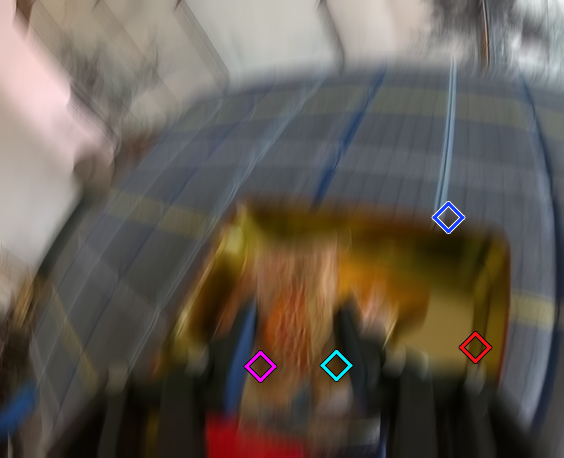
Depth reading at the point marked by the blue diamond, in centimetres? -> 17.5cm
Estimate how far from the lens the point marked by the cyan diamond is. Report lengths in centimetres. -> 9.8cm
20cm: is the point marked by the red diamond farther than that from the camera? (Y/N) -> N
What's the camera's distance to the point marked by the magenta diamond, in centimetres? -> 10.3cm
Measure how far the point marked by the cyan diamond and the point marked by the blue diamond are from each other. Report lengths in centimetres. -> 14.1cm
